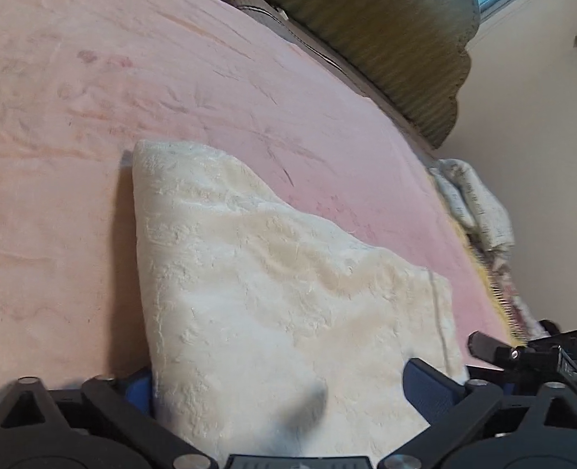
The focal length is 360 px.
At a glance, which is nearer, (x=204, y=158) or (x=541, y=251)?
(x=204, y=158)

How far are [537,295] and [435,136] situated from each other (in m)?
1.219

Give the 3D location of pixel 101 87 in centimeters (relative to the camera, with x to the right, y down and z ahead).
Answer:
(-12.2, -10.0, 20.1)

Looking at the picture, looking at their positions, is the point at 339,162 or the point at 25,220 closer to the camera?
the point at 25,220

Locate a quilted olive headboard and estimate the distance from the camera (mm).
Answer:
[375, 34], 1479 mm

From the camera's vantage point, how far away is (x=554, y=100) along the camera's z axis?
1784 millimetres

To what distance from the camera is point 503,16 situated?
1491 mm

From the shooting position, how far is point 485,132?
214.0 cm

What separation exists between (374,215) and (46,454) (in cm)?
39.4

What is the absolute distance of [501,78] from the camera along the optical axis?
1916 millimetres

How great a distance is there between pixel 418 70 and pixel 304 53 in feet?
4.332

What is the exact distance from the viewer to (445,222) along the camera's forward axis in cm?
70.7

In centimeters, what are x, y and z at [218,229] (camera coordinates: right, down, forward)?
(-3.2, -0.3, 16.1)

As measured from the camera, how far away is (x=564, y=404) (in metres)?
0.064

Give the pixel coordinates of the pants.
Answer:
[265,289]

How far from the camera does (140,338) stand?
0.130 meters

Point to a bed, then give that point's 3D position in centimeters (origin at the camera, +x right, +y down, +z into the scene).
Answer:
(38, 169), at (-11.5, -3.4, 13.6)

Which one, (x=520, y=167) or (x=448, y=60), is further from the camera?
(x=520, y=167)

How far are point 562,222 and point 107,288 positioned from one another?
2.320 m

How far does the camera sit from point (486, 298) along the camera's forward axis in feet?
2.126
